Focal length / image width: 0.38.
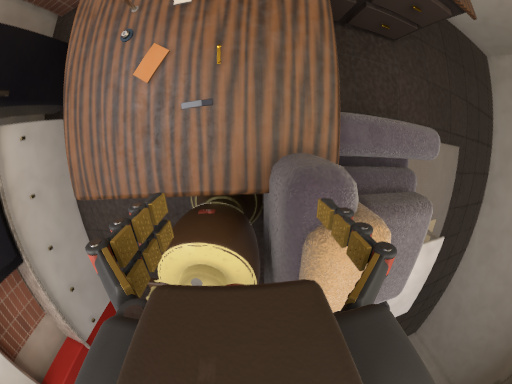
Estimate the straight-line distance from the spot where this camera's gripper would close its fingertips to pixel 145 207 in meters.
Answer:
0.080

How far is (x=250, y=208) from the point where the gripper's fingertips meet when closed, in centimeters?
114.8

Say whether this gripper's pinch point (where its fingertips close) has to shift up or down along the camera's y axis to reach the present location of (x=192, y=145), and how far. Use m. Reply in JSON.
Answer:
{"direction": "up", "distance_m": 0.174}

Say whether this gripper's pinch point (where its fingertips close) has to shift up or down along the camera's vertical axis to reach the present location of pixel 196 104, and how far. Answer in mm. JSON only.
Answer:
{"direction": "up", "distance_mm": 303}

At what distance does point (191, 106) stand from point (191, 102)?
14 mm

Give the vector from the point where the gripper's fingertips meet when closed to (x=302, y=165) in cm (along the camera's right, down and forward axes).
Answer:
(12.7, -8.3, 30.7)

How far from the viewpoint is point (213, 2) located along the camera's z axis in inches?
18.09

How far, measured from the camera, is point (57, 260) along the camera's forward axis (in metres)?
1.069

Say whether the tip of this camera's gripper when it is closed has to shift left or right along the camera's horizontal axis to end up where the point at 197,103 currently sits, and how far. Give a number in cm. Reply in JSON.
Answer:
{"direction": "left", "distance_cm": 17.9}

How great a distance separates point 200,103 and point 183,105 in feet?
0.193

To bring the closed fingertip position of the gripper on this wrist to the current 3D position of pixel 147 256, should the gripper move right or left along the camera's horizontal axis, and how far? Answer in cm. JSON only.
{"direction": "left", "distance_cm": 6.4}

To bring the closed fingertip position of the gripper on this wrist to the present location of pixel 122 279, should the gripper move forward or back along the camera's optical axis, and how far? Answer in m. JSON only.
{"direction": "back", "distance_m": 0.109}

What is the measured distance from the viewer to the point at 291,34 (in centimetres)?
51.9

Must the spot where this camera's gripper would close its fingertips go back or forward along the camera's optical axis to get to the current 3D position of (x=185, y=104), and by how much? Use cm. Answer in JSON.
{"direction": "forward", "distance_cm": 40.6}

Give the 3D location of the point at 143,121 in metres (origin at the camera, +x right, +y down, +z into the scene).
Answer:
(-0.399, -0.250, 0.586)

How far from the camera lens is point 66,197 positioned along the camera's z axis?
1300 millimetres

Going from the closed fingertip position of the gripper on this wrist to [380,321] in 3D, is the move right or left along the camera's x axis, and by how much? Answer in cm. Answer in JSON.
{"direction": "right", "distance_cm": 4.5}

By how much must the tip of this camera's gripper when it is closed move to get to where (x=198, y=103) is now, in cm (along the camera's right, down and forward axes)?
(-17.6, -30.5, 40.8)

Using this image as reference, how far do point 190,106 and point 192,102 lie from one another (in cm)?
1.5

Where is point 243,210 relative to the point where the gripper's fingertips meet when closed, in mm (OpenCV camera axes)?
(-66, 97, 1040)
